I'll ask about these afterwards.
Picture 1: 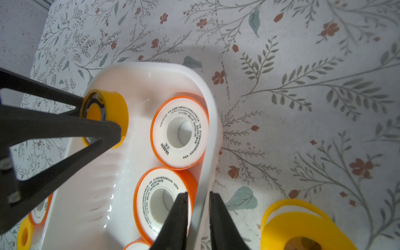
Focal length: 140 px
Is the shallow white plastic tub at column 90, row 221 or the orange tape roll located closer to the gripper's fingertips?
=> the orange tape roll
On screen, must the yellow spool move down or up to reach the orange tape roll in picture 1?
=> up
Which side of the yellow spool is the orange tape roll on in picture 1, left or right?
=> left
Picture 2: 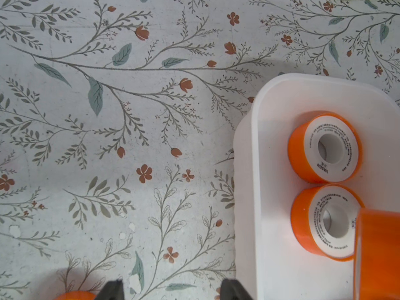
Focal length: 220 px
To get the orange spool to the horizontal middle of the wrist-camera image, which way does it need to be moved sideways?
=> left
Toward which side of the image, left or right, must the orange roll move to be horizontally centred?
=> left
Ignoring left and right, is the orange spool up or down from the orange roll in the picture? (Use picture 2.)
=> down
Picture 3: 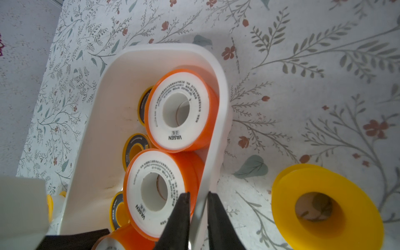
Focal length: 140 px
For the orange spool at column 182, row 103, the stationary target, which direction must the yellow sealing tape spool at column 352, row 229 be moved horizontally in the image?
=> left
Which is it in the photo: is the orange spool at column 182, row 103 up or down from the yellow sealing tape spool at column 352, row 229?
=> up
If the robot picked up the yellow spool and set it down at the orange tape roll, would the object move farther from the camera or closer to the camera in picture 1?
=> farther
